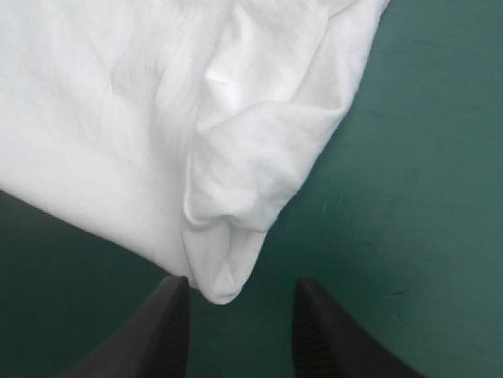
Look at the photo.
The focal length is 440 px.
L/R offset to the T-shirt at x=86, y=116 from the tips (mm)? 69 to the left
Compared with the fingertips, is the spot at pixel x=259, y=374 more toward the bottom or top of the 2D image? bottom
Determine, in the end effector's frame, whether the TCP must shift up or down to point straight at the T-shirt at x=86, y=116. up
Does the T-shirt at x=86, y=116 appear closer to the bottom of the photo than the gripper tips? no
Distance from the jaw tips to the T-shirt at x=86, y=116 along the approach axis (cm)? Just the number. 9.5
